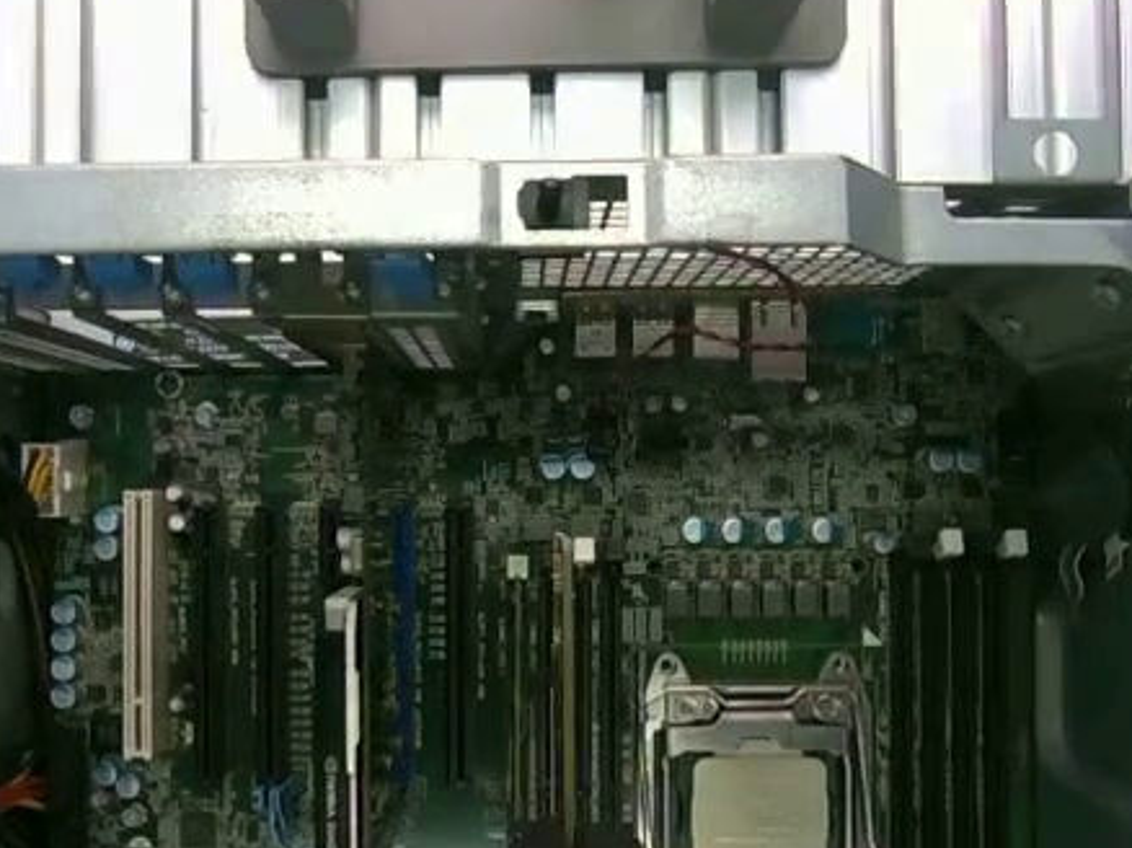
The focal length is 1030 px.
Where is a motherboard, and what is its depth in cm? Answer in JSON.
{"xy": [489, 639], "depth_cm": 33.5}
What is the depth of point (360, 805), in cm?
26.5
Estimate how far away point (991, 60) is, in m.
0.354
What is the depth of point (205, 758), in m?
0.328
